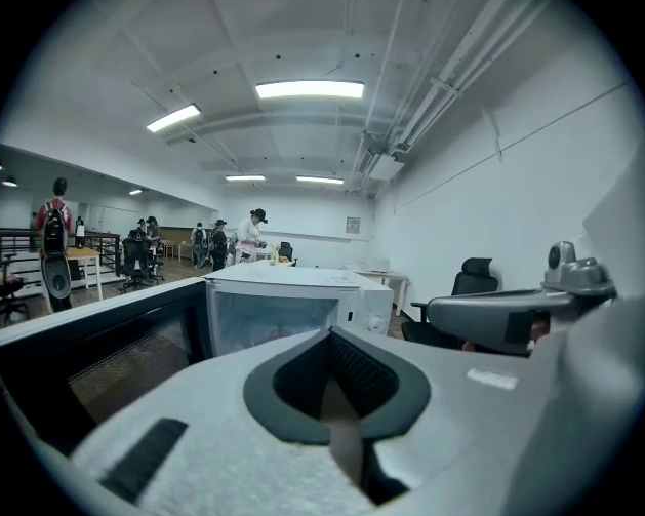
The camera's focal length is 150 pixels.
**Question:** how much further is the spot at <192, 168> than the spot at <365, 157> from the cam
Report lengths in feet. No need to be exact. Return JSON.
**Answer:** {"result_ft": 2}

**Question:** What's the camera's distance to the spot at <414, 213>, in feet? No need to be exact. Return JSON.
**Answer:** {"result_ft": 9}

**Question:** Going by depth from the camera, is the spot at <331, 206> the nearer one relative to the spot at <205, 327>? Return JSON.
**Answer:** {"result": false}

**Question:** How far away does the spot at <268, 125> sit from the point where this was shot, in feet? No need to be exact. Return JSON.
**Answer:** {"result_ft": 8}

**Question:** Between the spot at <365, 157> and the spot at <205, 327>, what's the distance, in feet? No need to be exact. Return JSON.
**Answer:** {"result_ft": 12}

